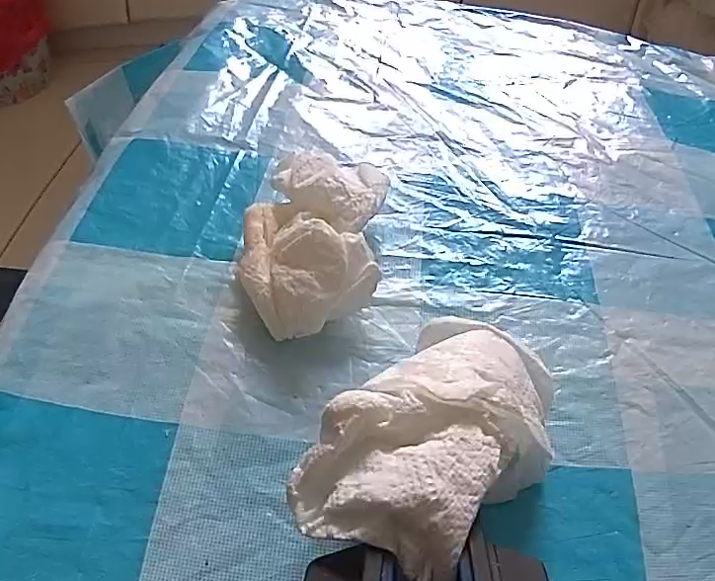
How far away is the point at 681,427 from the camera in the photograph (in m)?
0.143

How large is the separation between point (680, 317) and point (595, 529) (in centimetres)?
8.2

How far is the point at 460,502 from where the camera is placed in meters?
0.097

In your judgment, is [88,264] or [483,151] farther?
[483,151]

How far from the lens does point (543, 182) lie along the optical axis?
0.216 m

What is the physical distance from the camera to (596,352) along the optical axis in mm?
160

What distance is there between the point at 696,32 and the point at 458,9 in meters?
0.861

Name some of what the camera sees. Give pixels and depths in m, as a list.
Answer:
- crumpled paper towel (429, 459): 0.103 m

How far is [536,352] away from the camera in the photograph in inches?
6.27

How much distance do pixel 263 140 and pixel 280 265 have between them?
0.261 ft

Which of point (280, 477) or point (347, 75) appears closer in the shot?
point (280, 477)

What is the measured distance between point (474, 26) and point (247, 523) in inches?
11.40

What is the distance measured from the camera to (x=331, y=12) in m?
0.314

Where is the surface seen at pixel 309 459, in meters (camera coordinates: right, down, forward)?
(-0.009, 0.031, 0.109)

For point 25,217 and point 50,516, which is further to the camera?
point 25,217

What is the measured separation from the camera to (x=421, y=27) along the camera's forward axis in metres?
0.308

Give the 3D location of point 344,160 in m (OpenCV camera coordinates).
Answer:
(-0.005, -0.047, 0.216)

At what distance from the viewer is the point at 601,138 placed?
9.54 inches
